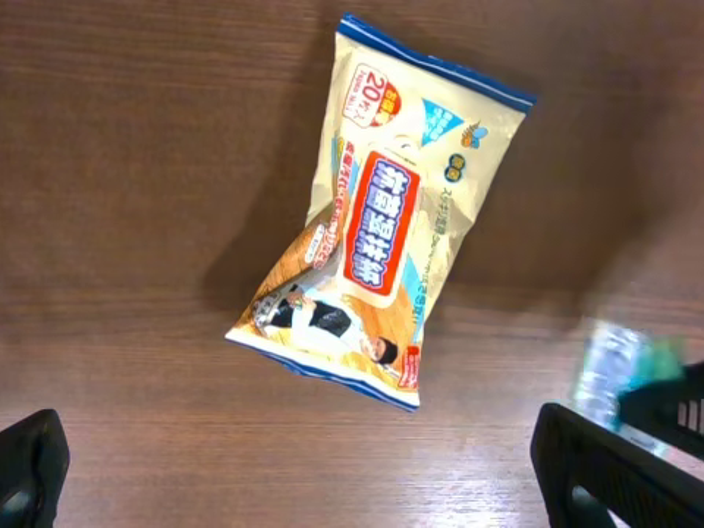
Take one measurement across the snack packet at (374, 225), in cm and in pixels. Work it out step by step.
Real size ≈ 21.9 cm
Edges: (317, 376), (438, 59)
Apparent size = √((438 - 317)² + (376 - 59)²) = 339 px
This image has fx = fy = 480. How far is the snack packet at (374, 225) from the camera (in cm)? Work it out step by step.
Depth = focal length · real size / apparent size = 480 · 21.9 / 339 = 31.0 cm
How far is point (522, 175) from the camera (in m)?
0.339
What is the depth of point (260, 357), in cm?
33.5
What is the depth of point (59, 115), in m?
0.309
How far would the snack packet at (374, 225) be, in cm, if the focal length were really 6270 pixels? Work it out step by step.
Depth = focal length · real size / apparent size = 6270 · 21.9 / 339 = 405.1 cm
